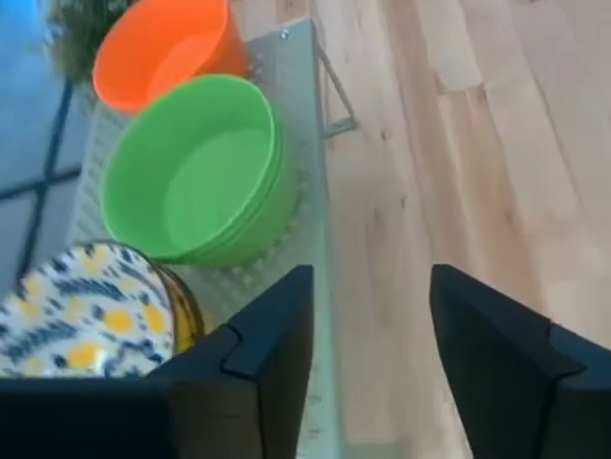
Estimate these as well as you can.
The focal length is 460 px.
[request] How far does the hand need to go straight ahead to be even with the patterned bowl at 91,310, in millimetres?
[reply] 108 millimetres.
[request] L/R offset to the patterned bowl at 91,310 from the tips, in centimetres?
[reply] Left: 13.7 centimetres.
